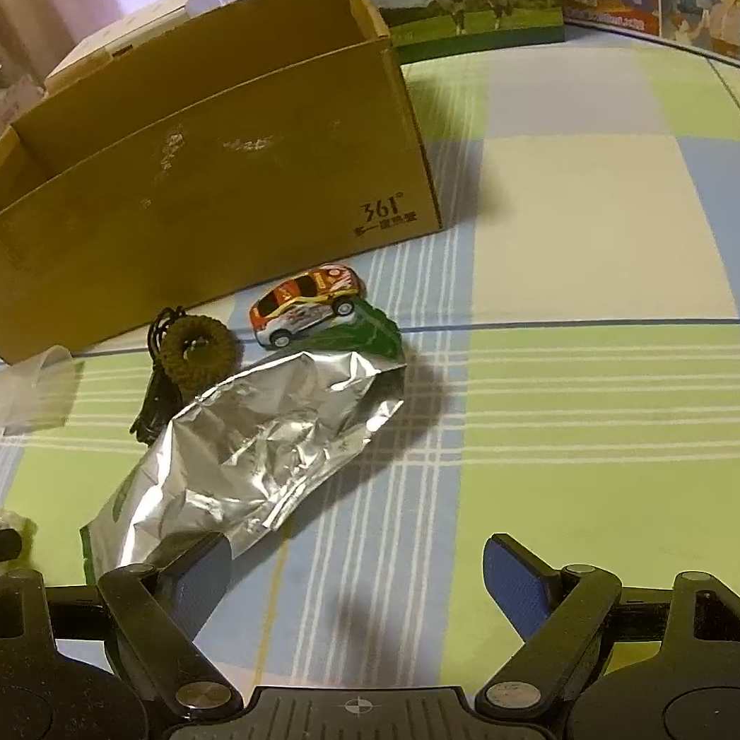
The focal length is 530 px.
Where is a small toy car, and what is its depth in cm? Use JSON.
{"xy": [325, 292], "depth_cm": 27.7}
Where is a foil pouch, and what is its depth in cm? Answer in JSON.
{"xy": [247, 451], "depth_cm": 22.3}
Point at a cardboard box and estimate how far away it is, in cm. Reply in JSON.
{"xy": [251, 145], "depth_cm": 23.1}
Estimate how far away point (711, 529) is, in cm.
17.7
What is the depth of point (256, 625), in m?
0.213
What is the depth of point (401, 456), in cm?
23.6
